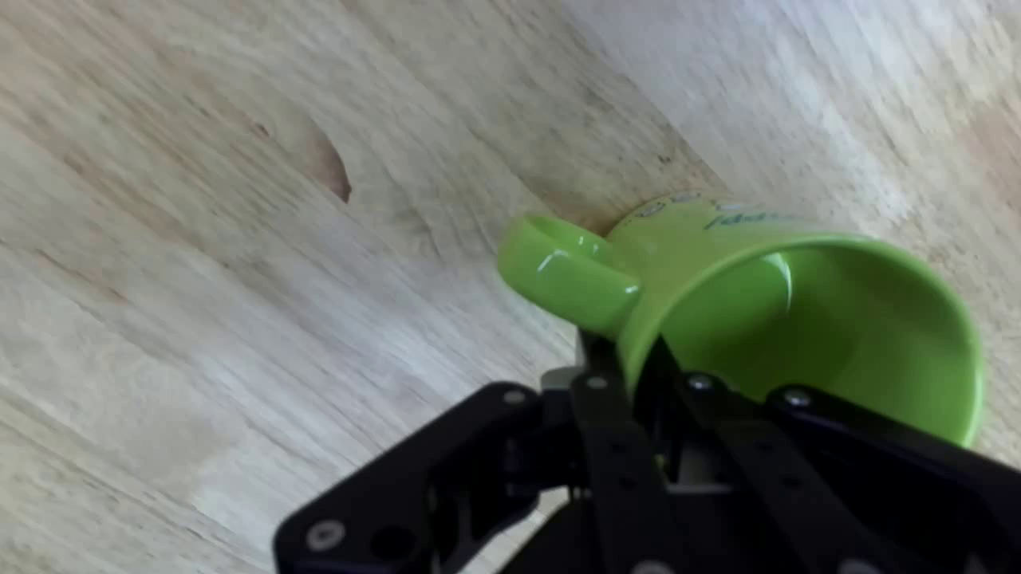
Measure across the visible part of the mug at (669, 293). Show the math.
Real size ≈ 12.1 cm
Edges: (498, 265), (980, 345)
Size in pixels = √((980 − 498)² + (345 − 265)²) = 489 px
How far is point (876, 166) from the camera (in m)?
0.218
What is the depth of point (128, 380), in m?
0.240
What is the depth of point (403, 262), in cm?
22.6
